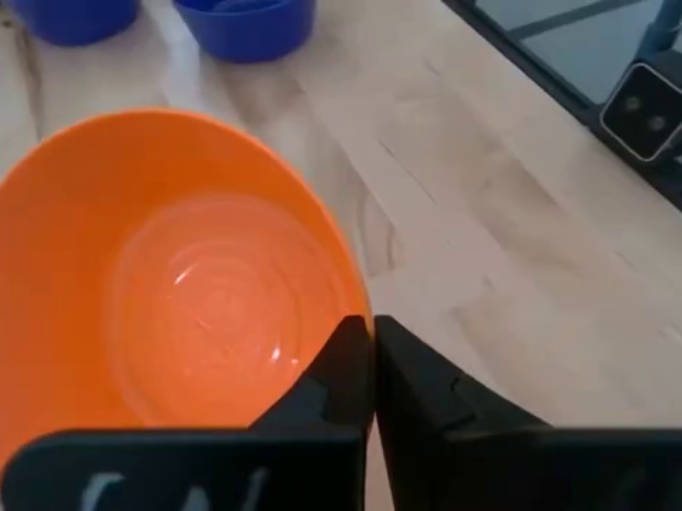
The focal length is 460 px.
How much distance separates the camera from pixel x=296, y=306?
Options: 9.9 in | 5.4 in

5.4 in

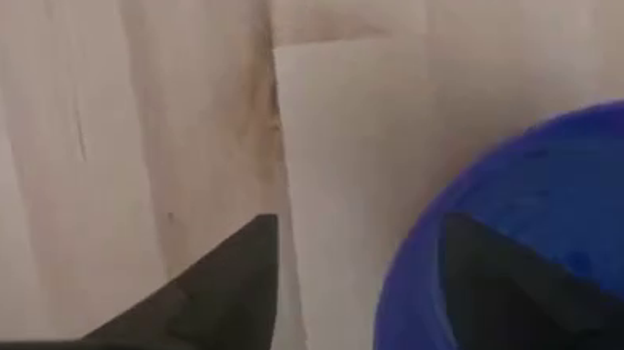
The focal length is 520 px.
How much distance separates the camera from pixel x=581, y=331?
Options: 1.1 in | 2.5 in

2.5 in

